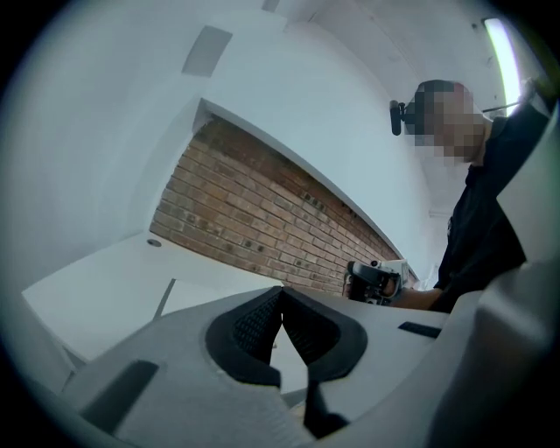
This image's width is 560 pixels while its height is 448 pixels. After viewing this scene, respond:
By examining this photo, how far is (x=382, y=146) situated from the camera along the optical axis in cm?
92.9

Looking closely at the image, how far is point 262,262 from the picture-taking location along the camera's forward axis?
75.9 cm

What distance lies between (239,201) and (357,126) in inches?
39.13

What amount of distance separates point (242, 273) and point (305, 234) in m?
0.460

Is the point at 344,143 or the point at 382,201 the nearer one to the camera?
the point at 344,143

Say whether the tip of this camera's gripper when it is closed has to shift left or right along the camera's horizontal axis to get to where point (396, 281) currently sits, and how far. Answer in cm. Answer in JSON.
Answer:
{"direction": "right", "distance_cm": 25.4}

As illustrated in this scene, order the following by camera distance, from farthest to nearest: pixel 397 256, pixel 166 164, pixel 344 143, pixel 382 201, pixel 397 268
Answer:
pixel 397 256, pixel 382 201, pixel 344 143, pixel 166 164, pixel 397 268

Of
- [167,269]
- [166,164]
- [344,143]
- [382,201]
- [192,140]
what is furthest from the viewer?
[382,201]

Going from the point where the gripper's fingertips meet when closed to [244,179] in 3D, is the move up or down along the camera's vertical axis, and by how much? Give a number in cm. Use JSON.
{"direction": "up", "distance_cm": 26.7}

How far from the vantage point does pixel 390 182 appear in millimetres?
1014

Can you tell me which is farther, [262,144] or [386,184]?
[386,184]

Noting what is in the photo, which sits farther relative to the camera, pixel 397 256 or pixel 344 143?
pixel 397 256

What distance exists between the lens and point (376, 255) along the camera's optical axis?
1291mm

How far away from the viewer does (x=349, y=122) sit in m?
0.739

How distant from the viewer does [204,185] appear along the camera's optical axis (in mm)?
600

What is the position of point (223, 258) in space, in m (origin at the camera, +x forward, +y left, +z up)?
(0.668, 0.305, -0.212)

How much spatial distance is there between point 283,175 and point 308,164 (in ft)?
0.527

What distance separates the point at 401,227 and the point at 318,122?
1475 millimetres

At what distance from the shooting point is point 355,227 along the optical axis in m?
1.068

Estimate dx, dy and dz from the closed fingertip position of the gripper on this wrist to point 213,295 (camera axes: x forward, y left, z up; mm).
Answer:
(273, 230, -203)

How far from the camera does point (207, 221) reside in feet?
2.041

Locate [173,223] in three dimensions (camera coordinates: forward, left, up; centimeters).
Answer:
(55.4, 52.8, -2.0)

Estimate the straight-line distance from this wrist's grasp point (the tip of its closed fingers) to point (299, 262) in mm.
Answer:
803

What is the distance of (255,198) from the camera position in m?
0.709

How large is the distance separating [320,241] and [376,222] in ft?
1.737

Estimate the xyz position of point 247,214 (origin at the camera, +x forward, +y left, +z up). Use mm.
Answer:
(700, 177, 26)

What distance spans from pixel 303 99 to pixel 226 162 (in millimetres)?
566
